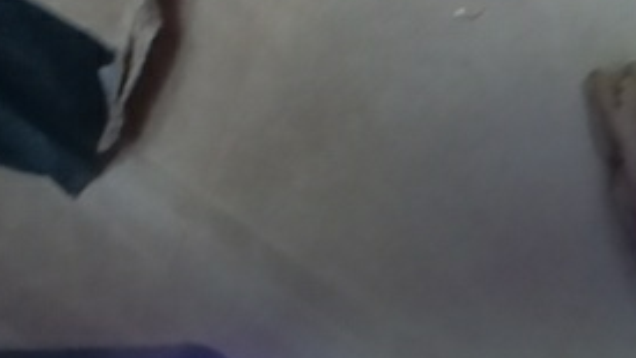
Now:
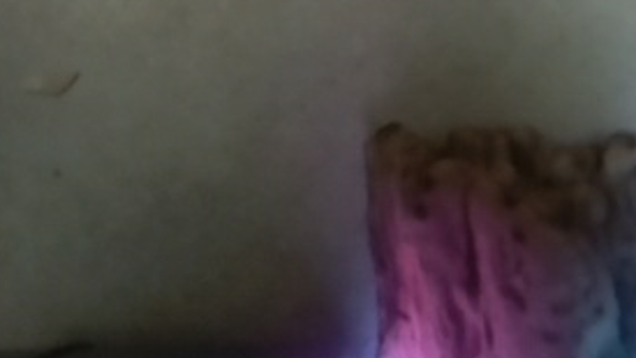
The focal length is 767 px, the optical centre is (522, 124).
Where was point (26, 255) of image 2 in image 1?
[444, 108]
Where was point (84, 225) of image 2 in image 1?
[480, 91]
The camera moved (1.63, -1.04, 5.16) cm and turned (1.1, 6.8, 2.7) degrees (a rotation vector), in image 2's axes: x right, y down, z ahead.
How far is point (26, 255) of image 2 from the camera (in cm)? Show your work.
Match in image 1: (444, 108)
Lens distortion: too large to triangulate
Depth by eye ≈ 6.2 cm
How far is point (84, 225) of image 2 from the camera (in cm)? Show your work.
Match in image 1: (480, 91)
Lens distortion: too large to triangulate
Depth by eye ≈ 6.2 cm
